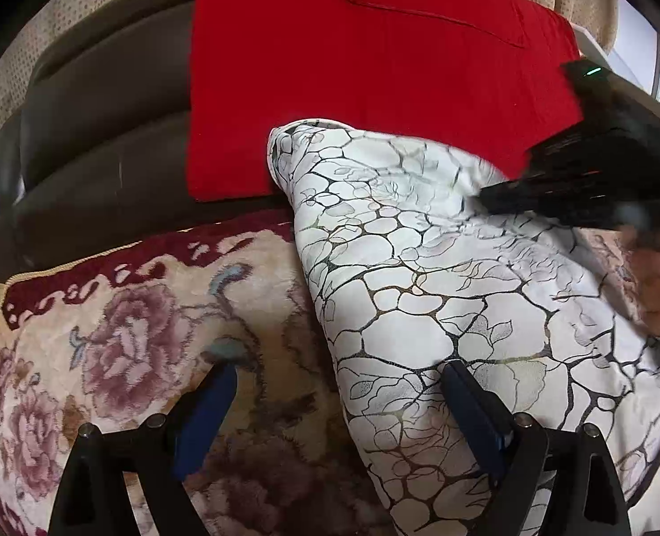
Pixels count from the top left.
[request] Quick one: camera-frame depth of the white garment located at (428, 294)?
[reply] Its depth is about 12.9 cm.
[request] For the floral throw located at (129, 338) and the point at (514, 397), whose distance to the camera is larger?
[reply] I think the floral throw located at (129, 338).
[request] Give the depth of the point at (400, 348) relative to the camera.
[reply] About 11.3 cm from the camera.
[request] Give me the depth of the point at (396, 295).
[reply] It's roughly 12.9 cm from the lens.
